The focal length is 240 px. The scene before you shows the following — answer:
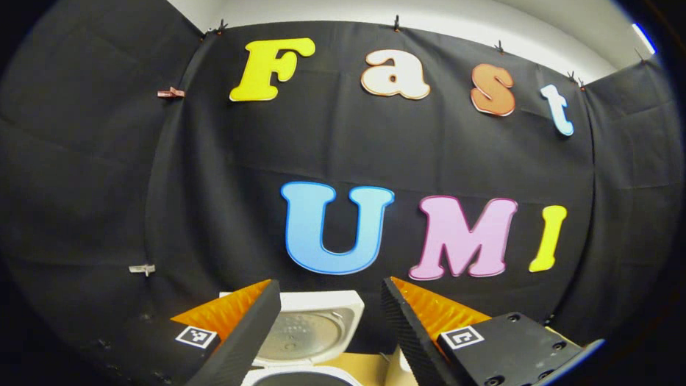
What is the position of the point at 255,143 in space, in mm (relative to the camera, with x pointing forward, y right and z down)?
(691, -276, -174)

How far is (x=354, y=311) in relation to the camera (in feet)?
1.143

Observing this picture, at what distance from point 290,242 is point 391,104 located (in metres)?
0.579

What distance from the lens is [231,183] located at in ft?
2.269

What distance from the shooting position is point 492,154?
2.138 ft

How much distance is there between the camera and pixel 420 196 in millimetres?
675

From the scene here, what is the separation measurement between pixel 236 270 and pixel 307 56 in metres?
0.877

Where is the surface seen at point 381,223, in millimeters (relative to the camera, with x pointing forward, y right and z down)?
(668, 110, 99)

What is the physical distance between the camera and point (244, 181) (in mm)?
687

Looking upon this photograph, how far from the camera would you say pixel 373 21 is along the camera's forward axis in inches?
28.90

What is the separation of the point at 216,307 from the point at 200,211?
70.4 cm

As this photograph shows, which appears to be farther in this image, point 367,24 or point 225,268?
point 367,24

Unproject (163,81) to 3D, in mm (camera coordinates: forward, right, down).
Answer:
(603, -678, -465)

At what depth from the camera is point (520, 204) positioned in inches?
25.43

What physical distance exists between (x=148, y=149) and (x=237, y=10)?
0.888 m

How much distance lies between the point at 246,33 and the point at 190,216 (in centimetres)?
89.2

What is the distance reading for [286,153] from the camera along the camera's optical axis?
69.0 centimetres

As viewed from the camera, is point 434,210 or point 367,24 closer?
point 434,210

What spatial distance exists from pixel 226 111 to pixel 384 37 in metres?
0.693

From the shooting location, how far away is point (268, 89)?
2.311 ft
